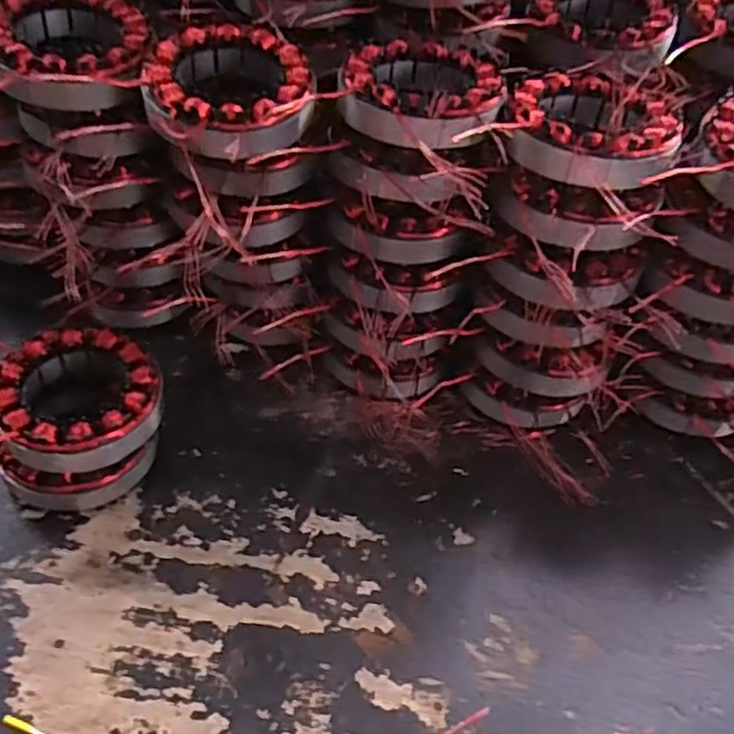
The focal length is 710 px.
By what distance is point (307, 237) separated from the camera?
42.4 cm

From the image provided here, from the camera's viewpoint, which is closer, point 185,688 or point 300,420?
point 185,688

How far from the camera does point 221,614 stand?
36.0 cm

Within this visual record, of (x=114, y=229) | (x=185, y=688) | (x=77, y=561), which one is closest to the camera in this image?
(x=185, y=688)

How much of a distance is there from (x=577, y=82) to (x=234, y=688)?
0.363 m

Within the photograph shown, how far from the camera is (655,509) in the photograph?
0.431m

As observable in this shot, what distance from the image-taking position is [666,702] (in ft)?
1.165

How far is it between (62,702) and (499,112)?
36.0cm

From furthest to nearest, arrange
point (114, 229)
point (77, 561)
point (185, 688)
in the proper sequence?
point (114, 229) > point (77, 561) > point (185, 688)

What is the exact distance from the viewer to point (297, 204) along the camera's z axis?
1.338ft

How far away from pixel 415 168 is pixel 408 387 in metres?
0.138

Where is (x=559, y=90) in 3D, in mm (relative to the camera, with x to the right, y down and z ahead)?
(103, -149, 389)

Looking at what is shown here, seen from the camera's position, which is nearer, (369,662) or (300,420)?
(369,662)

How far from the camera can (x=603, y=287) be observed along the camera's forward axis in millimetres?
384

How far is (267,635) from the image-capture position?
0.356m

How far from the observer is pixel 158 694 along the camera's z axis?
33.0cm

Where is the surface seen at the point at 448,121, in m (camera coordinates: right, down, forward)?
(0.039, -0.119, 0.350)

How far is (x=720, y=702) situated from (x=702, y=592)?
6.0 cm

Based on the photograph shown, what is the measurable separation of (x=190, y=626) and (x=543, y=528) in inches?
8.07

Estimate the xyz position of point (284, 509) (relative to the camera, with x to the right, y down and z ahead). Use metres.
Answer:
(-0.048, 0.082, 0.406)

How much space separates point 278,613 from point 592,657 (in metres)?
0.164

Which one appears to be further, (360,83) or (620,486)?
(620,486)

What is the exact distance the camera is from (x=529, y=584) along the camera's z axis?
0.394m
